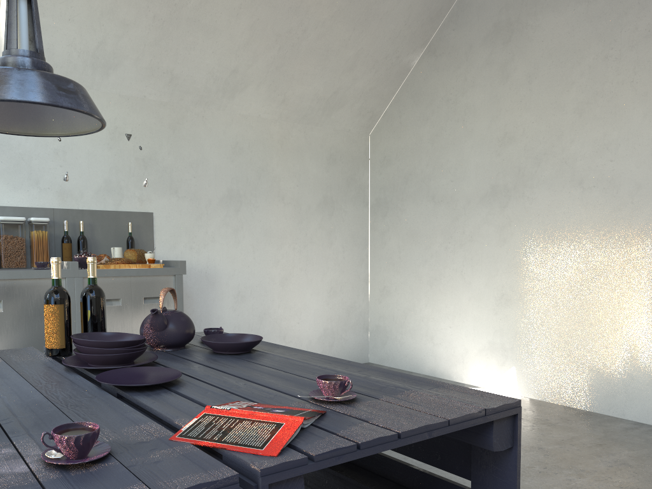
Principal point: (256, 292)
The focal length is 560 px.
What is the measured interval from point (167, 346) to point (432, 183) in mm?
3806

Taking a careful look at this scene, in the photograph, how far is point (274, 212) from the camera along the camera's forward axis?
5098 mm

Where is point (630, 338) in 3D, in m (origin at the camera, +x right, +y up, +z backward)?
(2.54, -0.32, -3.80)

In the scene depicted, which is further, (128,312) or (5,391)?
(128,312)

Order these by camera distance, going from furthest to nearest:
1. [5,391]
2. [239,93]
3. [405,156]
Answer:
[405,156]
[239,93]
[5,391]

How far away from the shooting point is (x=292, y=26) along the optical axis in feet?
14.3

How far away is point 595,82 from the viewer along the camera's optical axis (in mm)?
3903

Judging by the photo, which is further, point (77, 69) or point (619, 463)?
point (77, 69)

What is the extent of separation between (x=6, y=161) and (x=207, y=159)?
159 cm

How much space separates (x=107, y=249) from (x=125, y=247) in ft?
0.47

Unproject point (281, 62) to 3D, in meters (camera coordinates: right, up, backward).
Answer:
(0.22, 1.89, -4.59)

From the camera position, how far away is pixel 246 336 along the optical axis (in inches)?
83.8

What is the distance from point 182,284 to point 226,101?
1.72 m

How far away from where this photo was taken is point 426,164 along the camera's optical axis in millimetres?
5136

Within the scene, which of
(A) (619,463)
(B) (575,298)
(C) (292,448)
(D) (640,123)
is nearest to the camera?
(C) (292,448)

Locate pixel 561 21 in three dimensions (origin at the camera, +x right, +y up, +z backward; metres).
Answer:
(2.25, 1.98, -4.08)

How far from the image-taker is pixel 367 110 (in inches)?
214

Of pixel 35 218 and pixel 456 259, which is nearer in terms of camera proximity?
pixel 35 218

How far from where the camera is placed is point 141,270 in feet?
12.5

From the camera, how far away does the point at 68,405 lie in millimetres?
1312

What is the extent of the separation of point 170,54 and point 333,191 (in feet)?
6.81

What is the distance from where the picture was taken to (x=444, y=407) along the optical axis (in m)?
1.29

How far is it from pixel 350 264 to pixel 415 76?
1.87 metres
